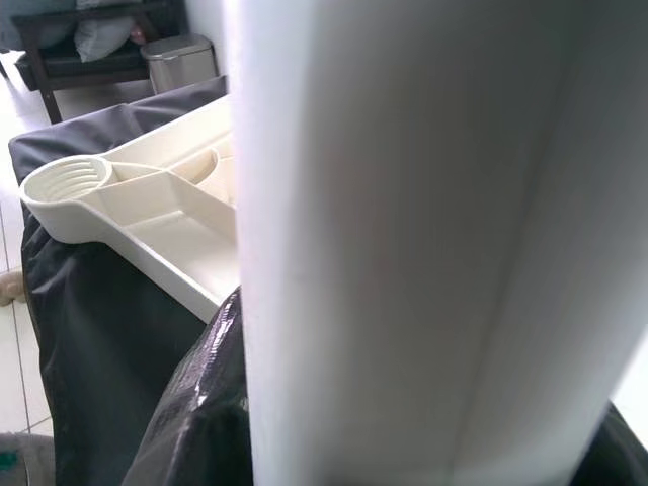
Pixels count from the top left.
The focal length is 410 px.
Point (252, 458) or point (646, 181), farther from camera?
Point (252, 458)
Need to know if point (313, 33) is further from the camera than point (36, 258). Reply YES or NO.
NO
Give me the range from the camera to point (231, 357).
6 centimetres
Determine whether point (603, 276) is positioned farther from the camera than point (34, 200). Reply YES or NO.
NO
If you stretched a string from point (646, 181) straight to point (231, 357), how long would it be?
6 centimetres
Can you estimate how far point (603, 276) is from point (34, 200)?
31 centimetres
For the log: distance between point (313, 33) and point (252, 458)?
6 centimetres
